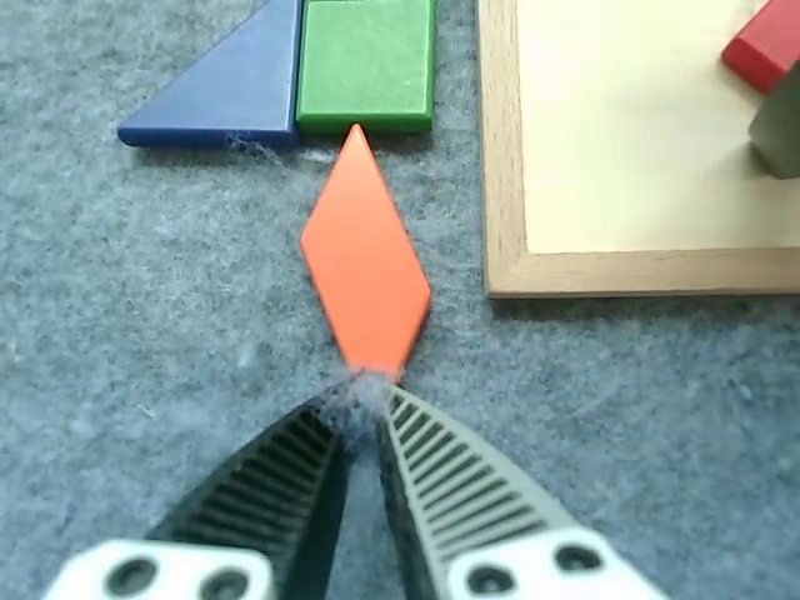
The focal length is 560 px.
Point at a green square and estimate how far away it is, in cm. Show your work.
Position in the image: (368, 49)
Opposite edges: (300, 66), (433, 66)
Size in pixels = 433 - 300 = 133 px
Actual size ≈ 3.3 cm
Distance from the camera = focal length × actual size / size in pixels = 560 × 3.3 / 133 = 13.9 cm
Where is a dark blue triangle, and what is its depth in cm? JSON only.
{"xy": [234, 96], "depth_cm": 14.4}
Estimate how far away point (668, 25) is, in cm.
14.4
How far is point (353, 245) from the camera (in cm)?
13.4
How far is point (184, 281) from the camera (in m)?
0.144
